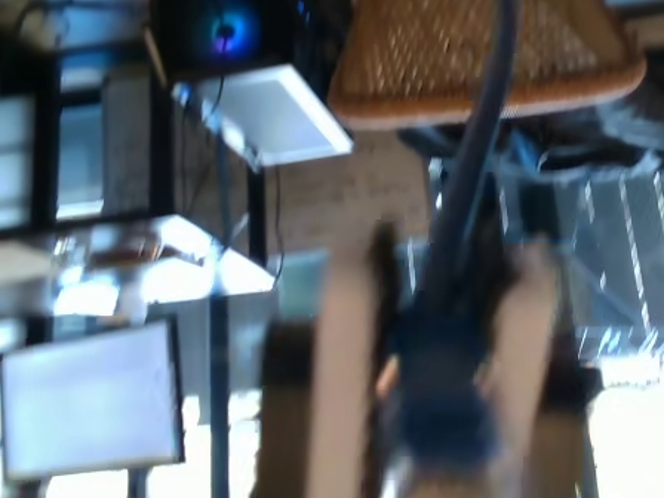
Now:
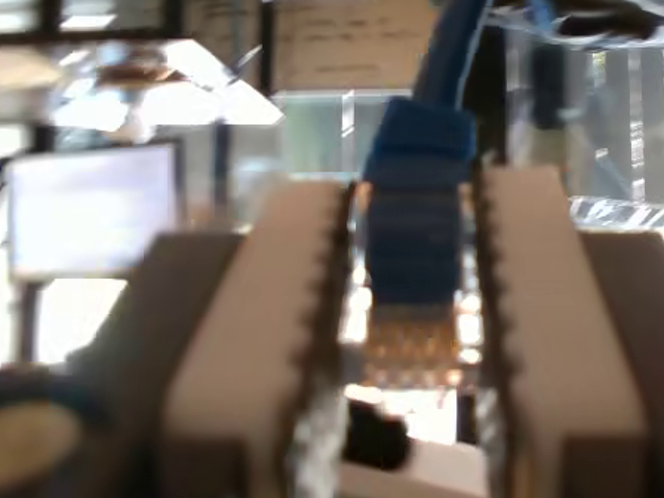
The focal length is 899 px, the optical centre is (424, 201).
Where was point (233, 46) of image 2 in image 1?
[223, 217]
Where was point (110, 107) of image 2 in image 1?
[103, 291]
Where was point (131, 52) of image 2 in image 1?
[122, 235]
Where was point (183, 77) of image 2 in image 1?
[175, 253]
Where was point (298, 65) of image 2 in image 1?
[291, 228]
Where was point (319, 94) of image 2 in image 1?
[313, 253]
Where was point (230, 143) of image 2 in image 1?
[228, 312]
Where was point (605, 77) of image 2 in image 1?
[594, 208]
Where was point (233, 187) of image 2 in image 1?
[233, 356]
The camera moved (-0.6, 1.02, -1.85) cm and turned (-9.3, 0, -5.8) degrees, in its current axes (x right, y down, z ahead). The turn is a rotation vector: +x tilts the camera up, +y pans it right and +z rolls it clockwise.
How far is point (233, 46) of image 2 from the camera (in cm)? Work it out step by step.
In image 1: (223, 217)
Lens distortion: small
With the camera's turn undone = (223, 217) rotated by (9.3, 0, 5.8) degrees = (227, 50)
Disparity in x = 227 - 233 = -6 px, too small to triangulate
Estimated depth ≈ 223.3 cm
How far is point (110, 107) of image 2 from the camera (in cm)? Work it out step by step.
In image 1: (103, 291)
Lens distortion: small
With the camera's turn undone = (103, 291) rotated by (9.3, 0, 5.8) degrees = (103, 112)
Disparity in x = 103 - 110 = -7 px, too small to triangulate
Estimated depth ≈ 212.6 cm
